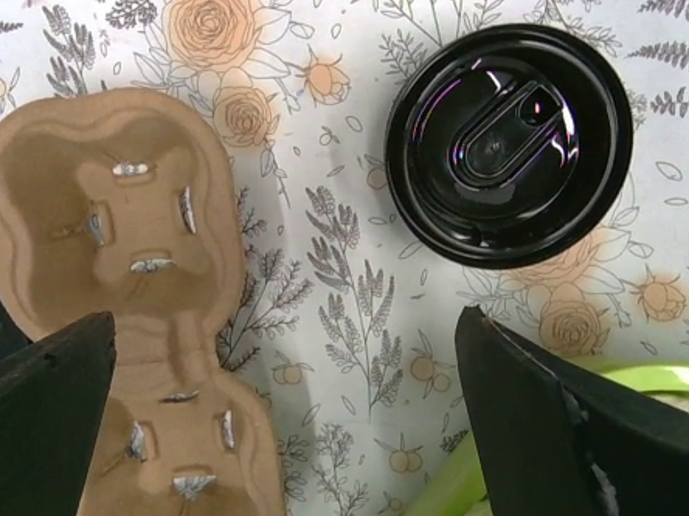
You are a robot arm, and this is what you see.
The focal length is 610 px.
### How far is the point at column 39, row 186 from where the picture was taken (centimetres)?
24.8

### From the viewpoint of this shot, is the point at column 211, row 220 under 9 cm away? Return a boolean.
false

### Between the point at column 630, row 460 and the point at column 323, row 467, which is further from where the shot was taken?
point at column 323, row 467

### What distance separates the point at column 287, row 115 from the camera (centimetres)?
26.4

